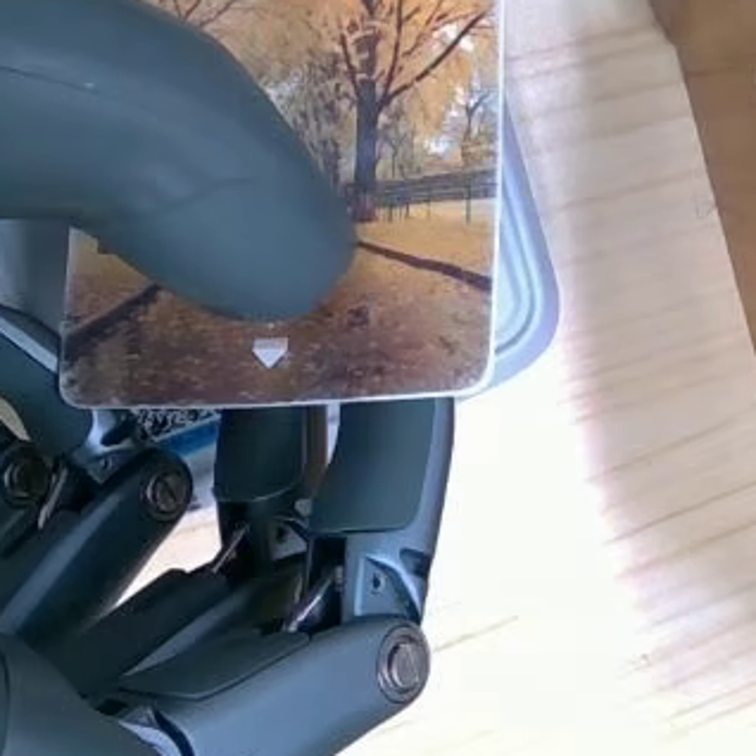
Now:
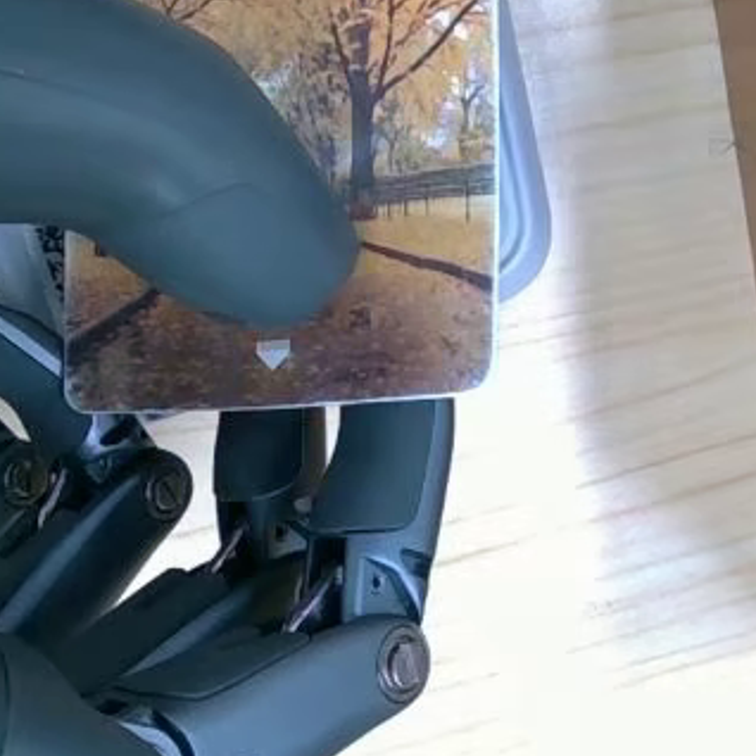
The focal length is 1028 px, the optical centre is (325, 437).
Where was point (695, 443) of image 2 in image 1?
[708, 491]
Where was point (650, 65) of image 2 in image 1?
[630, 139]
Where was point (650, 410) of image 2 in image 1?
[662, 463]
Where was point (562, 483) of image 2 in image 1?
[586, 542]
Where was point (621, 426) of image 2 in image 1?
[638, 482]
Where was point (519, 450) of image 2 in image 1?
[542, 513]
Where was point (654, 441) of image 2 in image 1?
[670, 492]
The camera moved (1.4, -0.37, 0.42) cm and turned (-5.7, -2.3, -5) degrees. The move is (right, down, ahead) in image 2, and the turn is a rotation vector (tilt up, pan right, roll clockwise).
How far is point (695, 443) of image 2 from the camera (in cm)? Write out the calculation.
Match in image 1: (708, 491)
Lens distortion: small
Without the rotation = (708, 491) rotated by (5.7, 2.3, 5) degrees = (753, 424)
Disparity in x = 753 - 695 = 58 px
Pixels from centre = 753 - 325 = 428 px
Depth = (focal length * move right - pixels from centre * move ahead) / disparity = (1028 * 1.4 - 428 * 0.42) / 58 = (1439.2 - 179.76) / 58 = 1259.44 / 58 = 21.7 cm
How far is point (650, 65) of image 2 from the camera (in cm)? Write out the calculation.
Match in image 1: (630, 139)
Lens distortion: small
Without the rotation = (630, 139) rotated by (5.7, 2.3, 5) degrees = (717, 51)
Disparity in x = 717 - 650 = 67 px
Pixels from centre = 717 - 325 = 392 px
Depth = (focal length * move right - pixels from centre * move ahead) / disparity = (1028 * 1.4 - 392 * 0.42) / 67 = (1439.2 - 164.64) / 67 = 1274.56 / 67 = 19.0 cm
